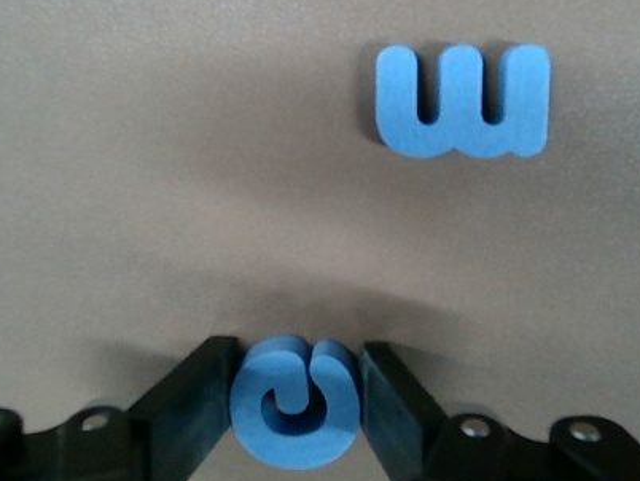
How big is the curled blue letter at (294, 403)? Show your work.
True span ~ 3.1 cm
Endpoints: (294, 336), (294, 469)
Apparent span = 469 - 336 = 133 px
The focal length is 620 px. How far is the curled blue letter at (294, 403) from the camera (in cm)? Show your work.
Distance from the camera = focal length * true span / apparent span = 620 * 3.1 / 133 = 14.5 cm
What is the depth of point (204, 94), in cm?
14.2
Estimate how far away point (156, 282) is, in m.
0.150
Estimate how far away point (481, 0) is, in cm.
13.6
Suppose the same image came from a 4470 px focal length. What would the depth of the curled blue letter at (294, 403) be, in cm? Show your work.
Distance from the camera = focal length * true span / apparent span = 4470 * 3.1 / 133 = 104.2 cm
